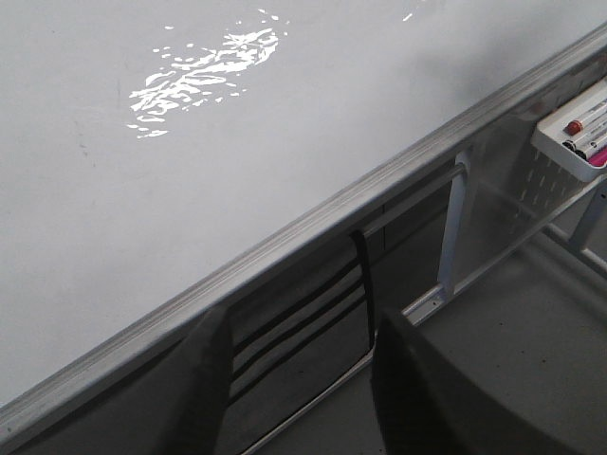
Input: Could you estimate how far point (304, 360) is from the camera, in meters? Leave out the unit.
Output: 0.54
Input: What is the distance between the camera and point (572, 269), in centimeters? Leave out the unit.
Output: 116
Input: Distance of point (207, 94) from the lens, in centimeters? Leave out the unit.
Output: 29
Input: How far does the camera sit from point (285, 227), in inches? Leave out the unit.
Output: 13
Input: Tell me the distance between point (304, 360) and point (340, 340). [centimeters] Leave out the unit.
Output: 5
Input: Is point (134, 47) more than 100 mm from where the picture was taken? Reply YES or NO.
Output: YES
